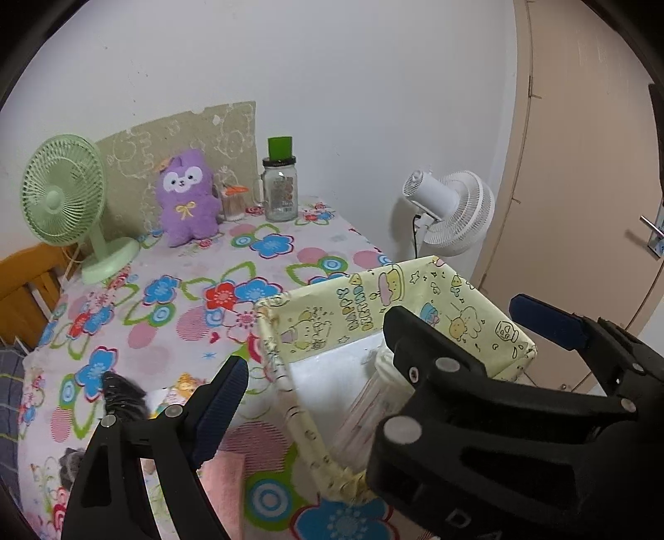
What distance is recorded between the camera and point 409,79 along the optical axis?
0.554 m

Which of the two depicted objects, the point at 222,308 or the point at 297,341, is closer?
the point at 297,341

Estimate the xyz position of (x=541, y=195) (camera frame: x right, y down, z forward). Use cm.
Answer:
(85.1, -39.1, 74.1)

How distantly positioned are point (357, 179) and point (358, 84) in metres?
0.293

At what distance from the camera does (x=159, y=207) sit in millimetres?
509

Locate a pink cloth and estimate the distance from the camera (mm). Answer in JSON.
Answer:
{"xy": [226, 478], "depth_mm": 158}

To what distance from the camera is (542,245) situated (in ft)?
2.639

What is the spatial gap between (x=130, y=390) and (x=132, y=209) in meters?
0.512

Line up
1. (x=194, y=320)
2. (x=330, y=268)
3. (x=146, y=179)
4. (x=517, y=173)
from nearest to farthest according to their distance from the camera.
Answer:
(x=194, y=320) < (x=330, y=268) < (x=146, y=179) < (x=517, y=173)

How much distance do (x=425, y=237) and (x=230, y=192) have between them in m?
0.570

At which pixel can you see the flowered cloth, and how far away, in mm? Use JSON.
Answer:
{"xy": [233, 266], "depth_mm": 407}

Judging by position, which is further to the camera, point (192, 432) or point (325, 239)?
point (325, 239)

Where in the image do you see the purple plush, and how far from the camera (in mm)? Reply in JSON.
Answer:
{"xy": [187, 200], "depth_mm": 436}

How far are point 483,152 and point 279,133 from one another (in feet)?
2.755

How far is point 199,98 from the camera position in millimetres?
399

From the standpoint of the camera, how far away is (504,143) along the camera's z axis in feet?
2.696

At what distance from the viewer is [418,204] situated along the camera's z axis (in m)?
0.675

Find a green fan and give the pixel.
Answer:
(62, 200)

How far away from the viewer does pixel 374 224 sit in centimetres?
83.8

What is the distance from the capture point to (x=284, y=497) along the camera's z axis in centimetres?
15.7

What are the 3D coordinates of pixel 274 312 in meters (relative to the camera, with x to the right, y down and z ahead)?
(-0.047, 0.018, 0.198)

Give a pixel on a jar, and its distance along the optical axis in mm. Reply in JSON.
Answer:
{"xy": [280, 187], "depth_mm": 494}
